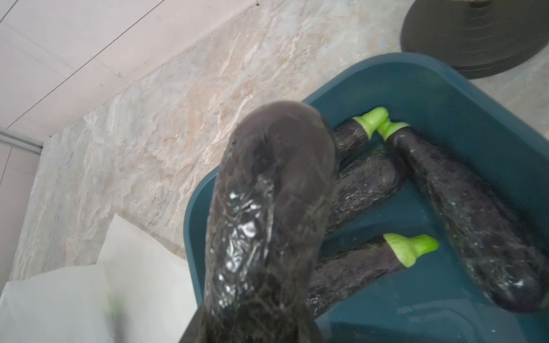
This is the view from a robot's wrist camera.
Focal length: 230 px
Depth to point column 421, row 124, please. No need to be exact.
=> Around 21 centimetres.
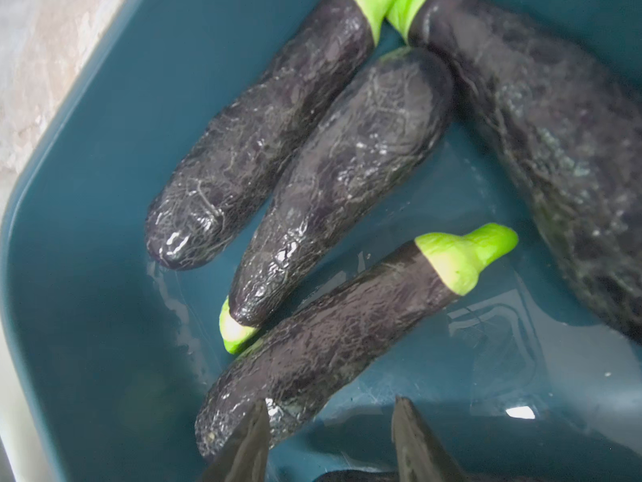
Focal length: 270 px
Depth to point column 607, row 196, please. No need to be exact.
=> Around 7 centimetres.
